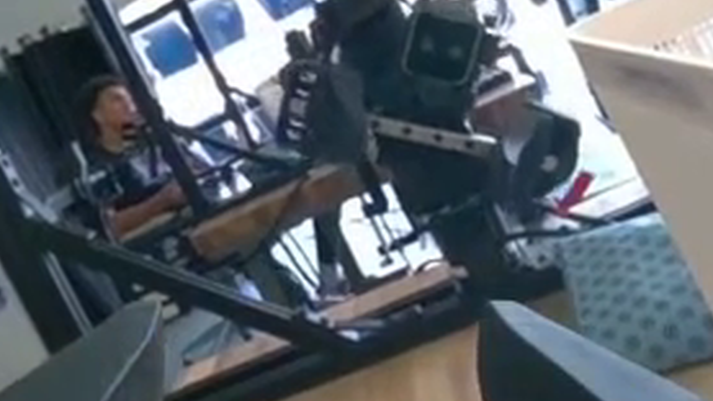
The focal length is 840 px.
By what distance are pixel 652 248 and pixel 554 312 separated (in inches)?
4.12

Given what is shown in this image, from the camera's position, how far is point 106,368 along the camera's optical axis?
0.080 meters

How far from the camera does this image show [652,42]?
1.404 feet

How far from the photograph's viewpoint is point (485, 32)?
55.1 centimetres

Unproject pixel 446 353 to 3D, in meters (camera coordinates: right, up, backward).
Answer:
(0.069, -0.120, -0.666)

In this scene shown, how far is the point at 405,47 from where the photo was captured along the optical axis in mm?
562

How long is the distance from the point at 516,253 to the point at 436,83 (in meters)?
0.194

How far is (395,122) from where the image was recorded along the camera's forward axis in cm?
55.4

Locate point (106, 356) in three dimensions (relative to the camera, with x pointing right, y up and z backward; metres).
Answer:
(-0.026, -0.016, -0.084)

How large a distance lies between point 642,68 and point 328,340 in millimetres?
451

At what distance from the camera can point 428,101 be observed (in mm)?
550

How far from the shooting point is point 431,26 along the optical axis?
54.8 centimetres

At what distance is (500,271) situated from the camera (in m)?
0.686

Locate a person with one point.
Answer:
(117, 132)

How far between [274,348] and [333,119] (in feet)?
0.981
